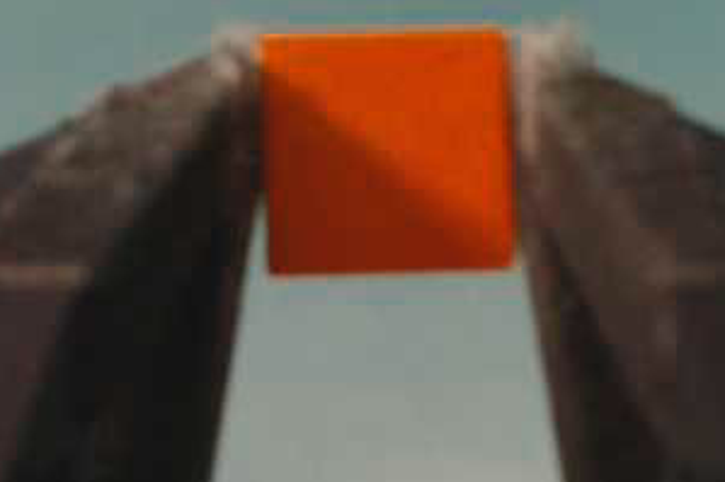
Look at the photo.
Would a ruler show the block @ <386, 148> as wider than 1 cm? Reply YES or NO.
YES
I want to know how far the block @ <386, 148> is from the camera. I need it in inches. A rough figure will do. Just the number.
6
